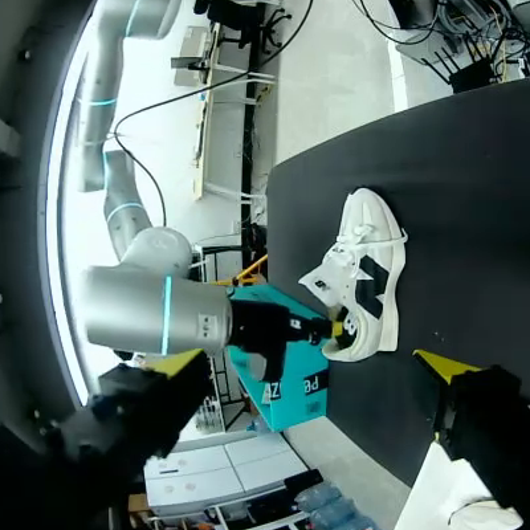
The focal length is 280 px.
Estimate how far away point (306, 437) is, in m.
2.52
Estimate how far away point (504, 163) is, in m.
0.26
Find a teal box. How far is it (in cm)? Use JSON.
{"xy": [292, 402], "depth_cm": 61.0}
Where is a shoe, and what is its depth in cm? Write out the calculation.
Position in the image: (357, 277)
Endpoints: (344, 361), (359, 188)
Apparent size = sqrt((359 - 344)^2 + (361 - 188)^2) = 174 px
Physical size ≈ 28.2 cm
Depth = focal length * physical size / apparent size = 280 * 28.2 / 174 = 45.4 cm
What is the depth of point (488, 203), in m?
0.29
